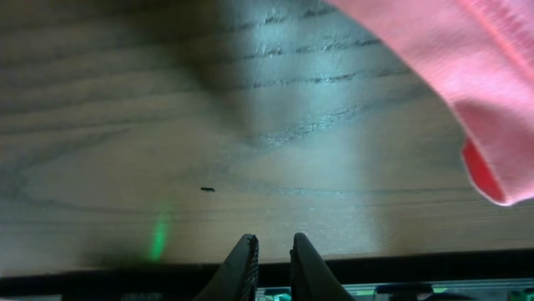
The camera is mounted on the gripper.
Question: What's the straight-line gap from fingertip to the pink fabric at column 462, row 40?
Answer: ~3.2 in.

